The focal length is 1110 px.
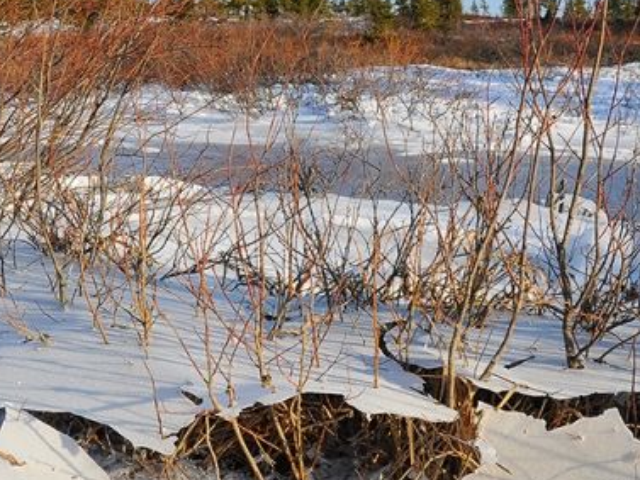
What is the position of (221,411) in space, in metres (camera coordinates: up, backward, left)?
(-0.44, -2.87, 0.26)

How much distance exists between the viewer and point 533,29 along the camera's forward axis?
2933 millimetres

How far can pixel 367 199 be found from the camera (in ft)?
23.3

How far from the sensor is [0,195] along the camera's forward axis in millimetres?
4908

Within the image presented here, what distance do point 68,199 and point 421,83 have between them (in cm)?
1068

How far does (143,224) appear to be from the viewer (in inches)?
129

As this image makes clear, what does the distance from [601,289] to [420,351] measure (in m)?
0.89

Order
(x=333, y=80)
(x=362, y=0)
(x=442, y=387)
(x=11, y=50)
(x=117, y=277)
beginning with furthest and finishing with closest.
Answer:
1. (x=362, y=0)
2. (x=333, y=80)
3. (x=11, y=50)
4. (x=117, y=277)
5. (x=442, y=387)

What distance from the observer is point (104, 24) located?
188 inches

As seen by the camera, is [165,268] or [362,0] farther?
[362,0]

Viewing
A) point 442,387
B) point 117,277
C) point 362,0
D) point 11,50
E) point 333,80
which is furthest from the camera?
point 362,0

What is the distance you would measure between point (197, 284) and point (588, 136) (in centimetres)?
158

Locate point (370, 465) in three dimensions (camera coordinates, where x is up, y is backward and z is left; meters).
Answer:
(-0.65, -3.27, -0.14)

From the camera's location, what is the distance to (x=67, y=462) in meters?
2.85

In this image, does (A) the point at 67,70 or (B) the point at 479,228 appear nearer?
(B) the point at 479,228

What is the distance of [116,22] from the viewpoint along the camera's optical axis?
15.4ft

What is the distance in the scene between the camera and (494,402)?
11.1ft

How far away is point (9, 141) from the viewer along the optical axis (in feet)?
16.0

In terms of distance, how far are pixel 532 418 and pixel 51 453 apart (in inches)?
51.1

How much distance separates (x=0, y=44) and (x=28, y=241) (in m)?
0.99

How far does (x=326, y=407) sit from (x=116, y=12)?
231 centimetres

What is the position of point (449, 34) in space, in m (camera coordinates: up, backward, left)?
(5.60, -30.35, -3.49)

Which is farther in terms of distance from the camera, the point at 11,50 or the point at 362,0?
the point at 362,0
